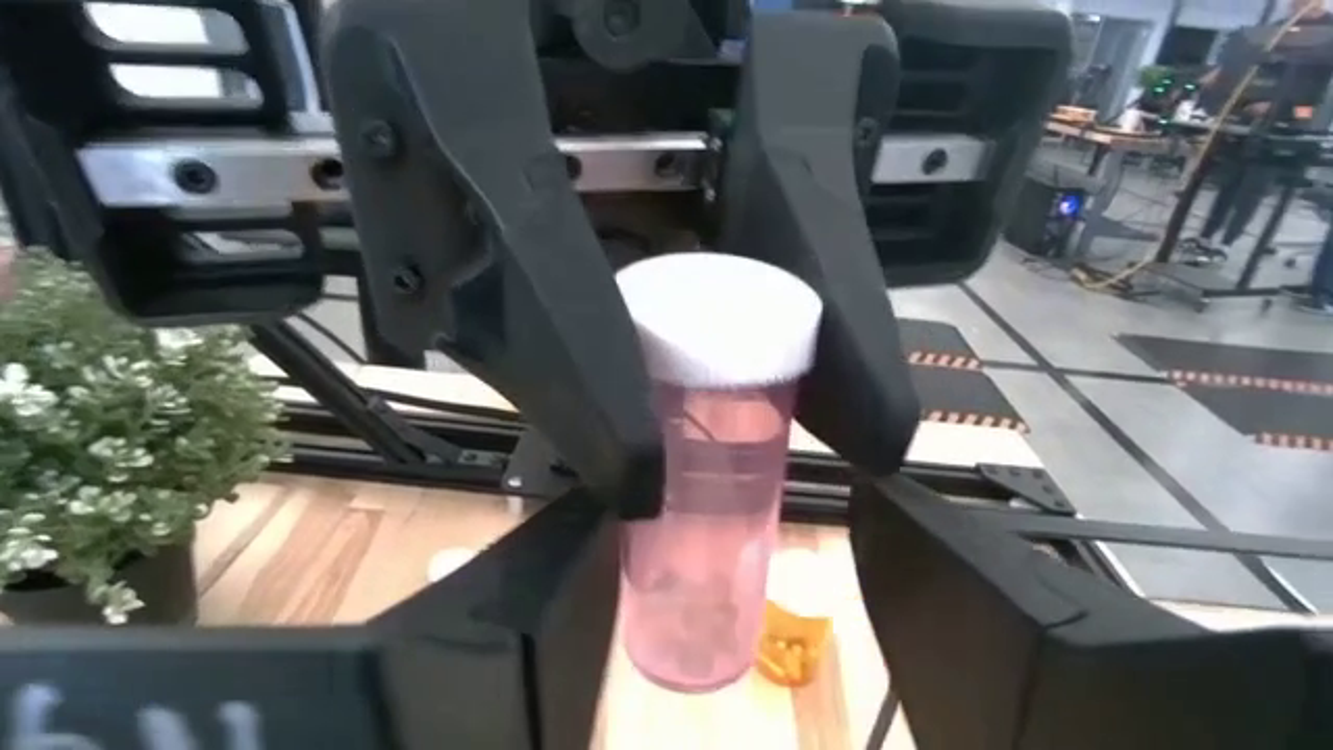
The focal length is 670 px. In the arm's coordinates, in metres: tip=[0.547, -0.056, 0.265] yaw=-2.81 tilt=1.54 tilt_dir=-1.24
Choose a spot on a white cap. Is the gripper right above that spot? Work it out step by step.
White cap: pixel (719, 323)
Spot straight below the gripper: (740, 491)
Offset right in the picture ≈ -0.009 m
Offset up in the picture ≈ -0.020 m (as if seen from straight overhead; perspective puts the point's pixel above the landing spot)
Picture right, in the arm's axes = (cos(yaw), sin(yaw)) = (cos(-2.81), sin(-2.81)) = (-0.946, -0.326)
Picture up, in the arm's axes = (-sin(yaw), cos(yaw)) = (0.326, -0.946)
Move = offset right × picture right + offset up × picture up = -0.009 × (-0.946, -0.326) + (-0.020) × (0.326, -0.946) = (0.002, 0.022) m
Goal = tip + move = (0.547, -0.056) + (0.002, 0.022) = (0.549, -0.034) m
Length of the move = √(0.002² + 0.022²) = 0.022 m
Lined up (within 0.02 m)? 0.022 ≥ 0.02, so no
